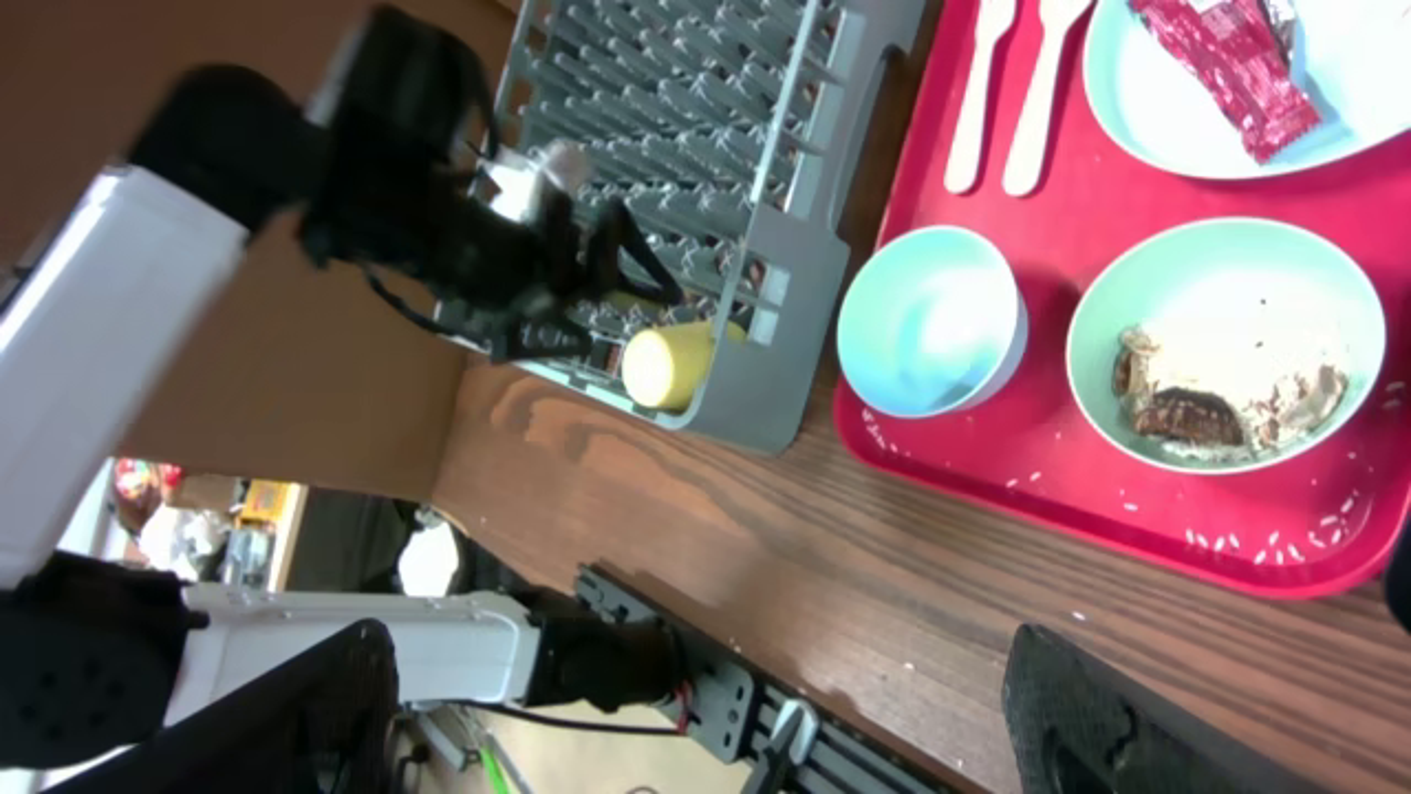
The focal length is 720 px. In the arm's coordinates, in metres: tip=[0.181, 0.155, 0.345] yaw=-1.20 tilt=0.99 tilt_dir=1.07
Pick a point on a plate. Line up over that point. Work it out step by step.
Plate: at (1154, 106)
Going straight down, the gripper lands at: (1215, 611)
Offset right in the image ≈ 0.014 m (as if seen from straight overhead; perspective puts the point's pixel left of the landing spot)
Offset up in the image ≈ 0.271 m
Image right, in the arm's axes = (cos(yaw), sin(yaw)) = (cos(-1.20), sin(-1.20)) = (0.362, -0.932)
Image up, in the arm's axes = (-sin(yaw), cos(yaw)) = (0.932, 0.362)
Move = offset right × image right + offset up × image up = 0.014 × (0.362, -0.932) + 0.271 × (0.932, 0.362) = (0.258, 0.085) m
Target = tip + move = (0.181, 0.155) + (0.258, 0.085) = (0.439, 0.240) m
Length of the move = √(0.258² + 0.085²) = 0.272 m
Already lined up (within 0.02 m)? 0.272 ≥ 0.02, so no
